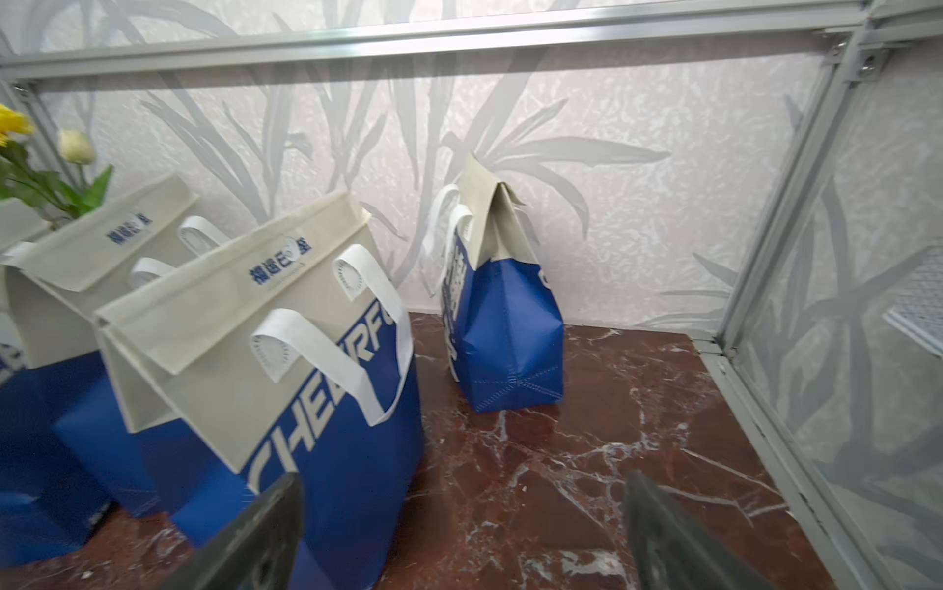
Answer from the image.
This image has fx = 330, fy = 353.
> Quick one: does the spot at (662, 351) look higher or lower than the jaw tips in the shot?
higher
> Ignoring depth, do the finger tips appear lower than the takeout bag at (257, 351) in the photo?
yes
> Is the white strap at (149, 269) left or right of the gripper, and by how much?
10.0 inches left
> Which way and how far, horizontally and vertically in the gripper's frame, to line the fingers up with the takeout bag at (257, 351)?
4.7 inches left, 0.9 inches down
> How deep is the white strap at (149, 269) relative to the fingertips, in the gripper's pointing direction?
7.3 inches
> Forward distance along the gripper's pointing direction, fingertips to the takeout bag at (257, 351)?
3.7 inches
